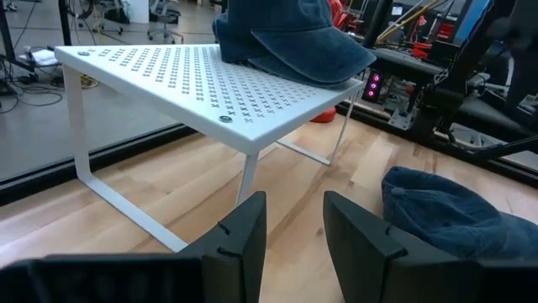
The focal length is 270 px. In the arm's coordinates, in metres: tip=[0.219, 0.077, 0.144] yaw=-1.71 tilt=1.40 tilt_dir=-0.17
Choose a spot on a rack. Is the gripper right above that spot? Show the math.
Rack: pixel (168, 80)
Spot straight below the gripper: below the image
Error right in the image ≈ -0.098 m
Error up in the image ≈ 0.145 m
Image right, in the arm's axes = (cos(yaw), sin(yaw)) = (cos(-1.71), sin(-1.71)) = (-0.139, -0.990)
Image up, in the arm's axes = (-sin(yaw), cos(yaw)) = (0.990, -0.139)
Move = error right × image right + error up × image up = -0.098 × (-0.139, -0.990) + 0.145 × (0.990, -0.139) = (0.157, 0.077) m
New position = tip + move = (0.219, 0.077) + (0.157, 0.077) = (0.376, 0.154) m
Distance to move = √(0.157² + 0.077²) = 0.175 m
Lined up (within 0.02 m)? 0.175 ≥ 0.02, so no
